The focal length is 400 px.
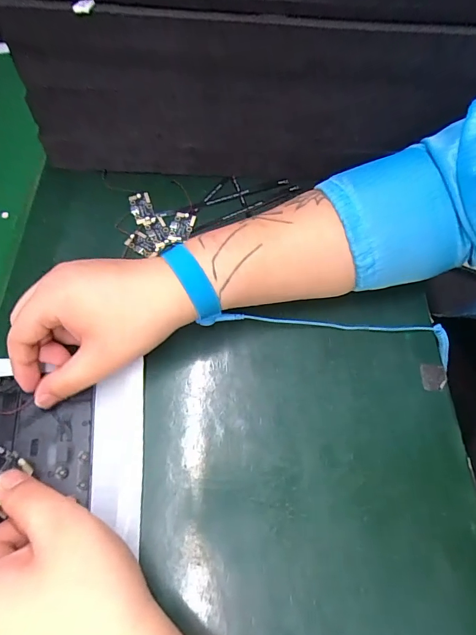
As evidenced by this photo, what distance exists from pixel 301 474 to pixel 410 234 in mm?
212

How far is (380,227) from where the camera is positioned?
325 mm

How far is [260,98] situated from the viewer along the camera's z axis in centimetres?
35.8

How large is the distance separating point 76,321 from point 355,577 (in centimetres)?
26.2

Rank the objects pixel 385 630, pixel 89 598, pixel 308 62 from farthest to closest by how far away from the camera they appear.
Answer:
pixel 308 62 > pixel 385 630 > pixel 89 598

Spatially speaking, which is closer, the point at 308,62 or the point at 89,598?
the point at 89,598

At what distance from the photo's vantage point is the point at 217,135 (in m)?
0.397

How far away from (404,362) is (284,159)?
0.241 meters

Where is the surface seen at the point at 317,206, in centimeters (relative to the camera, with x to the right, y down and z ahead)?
(6.6, -9.1, 33.0)

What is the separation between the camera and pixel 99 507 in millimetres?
285

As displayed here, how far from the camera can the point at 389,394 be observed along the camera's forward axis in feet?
1.110

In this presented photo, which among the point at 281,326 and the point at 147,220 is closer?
the point at 281,326

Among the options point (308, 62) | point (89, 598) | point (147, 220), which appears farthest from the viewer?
point (147, 220)

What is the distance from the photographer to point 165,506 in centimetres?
29.0

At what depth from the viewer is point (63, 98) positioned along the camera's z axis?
370 millimetres

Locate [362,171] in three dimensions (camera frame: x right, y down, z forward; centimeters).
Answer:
(10.9, -12.8, 35.1)

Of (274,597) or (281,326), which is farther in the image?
(281,326)

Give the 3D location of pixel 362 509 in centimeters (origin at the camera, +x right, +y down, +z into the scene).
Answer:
(9.1, 14.1, 29.3)

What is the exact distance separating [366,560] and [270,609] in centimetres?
7.3

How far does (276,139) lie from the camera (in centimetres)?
40.0

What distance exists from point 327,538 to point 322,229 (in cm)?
23.0

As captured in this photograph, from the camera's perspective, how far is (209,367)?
341mm

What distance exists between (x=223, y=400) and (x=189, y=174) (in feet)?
0.831
